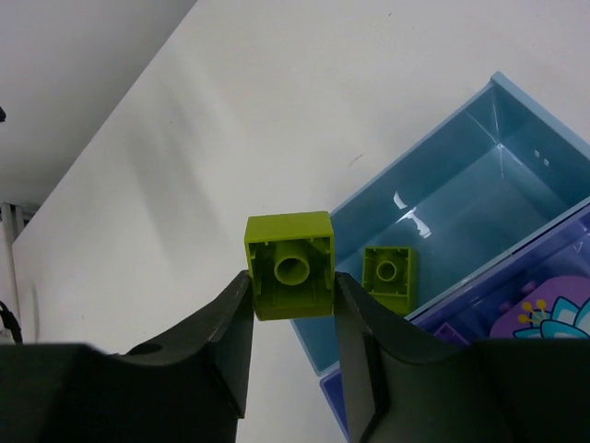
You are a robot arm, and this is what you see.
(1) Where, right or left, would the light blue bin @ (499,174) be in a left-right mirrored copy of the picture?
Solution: Left.
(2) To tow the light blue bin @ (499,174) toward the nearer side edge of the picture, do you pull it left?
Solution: No.
